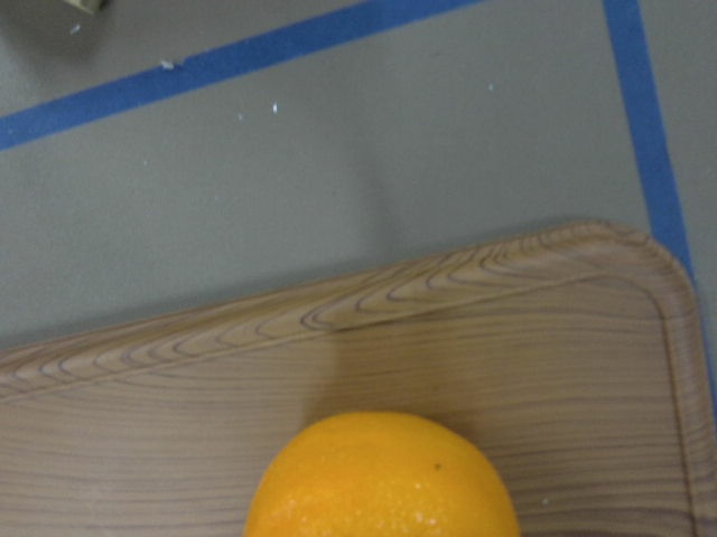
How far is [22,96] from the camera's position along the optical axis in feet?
0.552

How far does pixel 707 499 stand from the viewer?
0.536ft

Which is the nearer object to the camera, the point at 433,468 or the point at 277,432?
the point at 433,468

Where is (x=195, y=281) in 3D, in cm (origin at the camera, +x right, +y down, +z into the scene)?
(-5.5, 0.4, 17.5)

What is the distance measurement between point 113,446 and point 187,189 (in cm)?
8.9

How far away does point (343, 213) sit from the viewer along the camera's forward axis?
168 millimetres

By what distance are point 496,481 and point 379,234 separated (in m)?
0.080

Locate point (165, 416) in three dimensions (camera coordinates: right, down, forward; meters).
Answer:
(-0.063, 0.048, 0.169)

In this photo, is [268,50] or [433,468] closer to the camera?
[433,468]

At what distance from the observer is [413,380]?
0.162m

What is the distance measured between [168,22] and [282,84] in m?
0.040

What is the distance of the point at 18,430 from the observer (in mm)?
174

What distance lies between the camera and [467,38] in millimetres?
157

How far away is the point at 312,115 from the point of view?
16.4cm

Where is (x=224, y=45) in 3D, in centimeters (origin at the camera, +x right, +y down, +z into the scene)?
(-4.2, -7.0, 16.2)

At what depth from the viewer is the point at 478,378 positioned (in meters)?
0.160

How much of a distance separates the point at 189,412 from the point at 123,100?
10.3 centimetres

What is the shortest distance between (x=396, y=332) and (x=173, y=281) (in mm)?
77

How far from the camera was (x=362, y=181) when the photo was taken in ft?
0.545

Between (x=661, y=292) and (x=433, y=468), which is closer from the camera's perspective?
(x=433, y=468)

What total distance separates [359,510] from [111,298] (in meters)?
0.112
